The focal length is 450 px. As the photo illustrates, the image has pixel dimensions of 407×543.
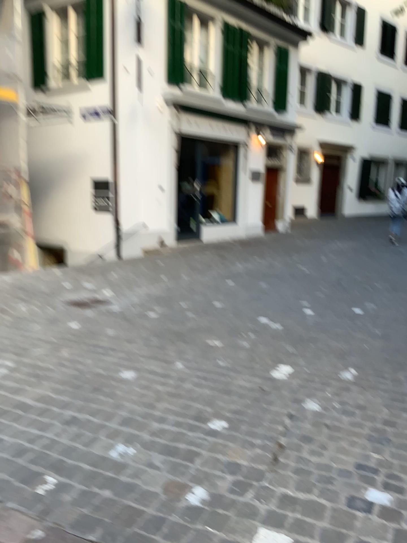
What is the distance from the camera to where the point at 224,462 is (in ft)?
6.52

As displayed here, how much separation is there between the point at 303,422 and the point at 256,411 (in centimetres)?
25

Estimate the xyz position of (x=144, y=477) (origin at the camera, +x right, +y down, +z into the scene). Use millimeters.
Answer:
(-245, 884, 1891)

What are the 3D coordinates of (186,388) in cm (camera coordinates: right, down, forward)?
(-10, 75, 275)

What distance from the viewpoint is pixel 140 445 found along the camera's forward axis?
212cm

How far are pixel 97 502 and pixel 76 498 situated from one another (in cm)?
9

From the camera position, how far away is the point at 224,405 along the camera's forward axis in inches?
99.7

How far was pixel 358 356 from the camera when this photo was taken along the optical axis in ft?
11.0

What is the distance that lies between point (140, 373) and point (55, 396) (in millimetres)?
567

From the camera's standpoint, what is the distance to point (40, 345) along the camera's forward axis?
349 centimetres

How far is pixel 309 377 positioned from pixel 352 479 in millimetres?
1068

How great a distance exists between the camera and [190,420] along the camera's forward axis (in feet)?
7.75

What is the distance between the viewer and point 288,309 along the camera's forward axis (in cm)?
472

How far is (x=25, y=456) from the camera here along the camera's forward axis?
2.05 meters

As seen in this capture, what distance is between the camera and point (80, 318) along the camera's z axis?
433 centimetres

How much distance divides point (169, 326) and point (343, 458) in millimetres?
2288

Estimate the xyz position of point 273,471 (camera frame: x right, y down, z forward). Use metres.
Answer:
(0.30, 0.88, 1.93)
